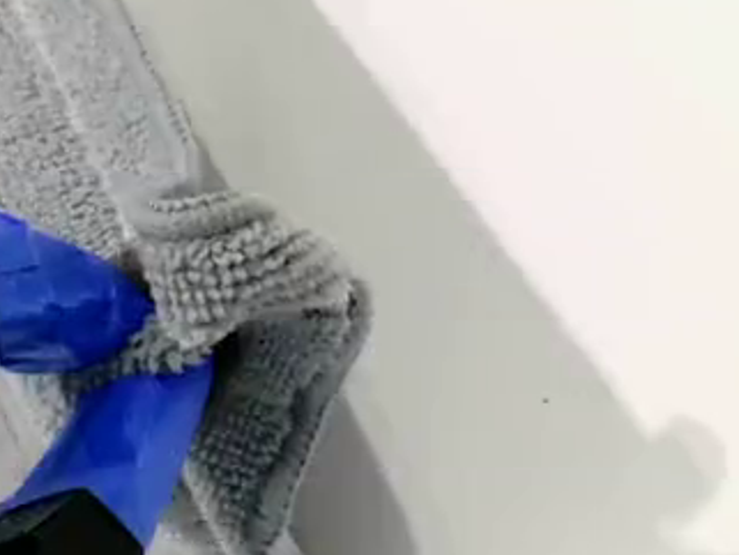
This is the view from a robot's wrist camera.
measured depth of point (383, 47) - 191 mm
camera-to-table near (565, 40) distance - 171 mm
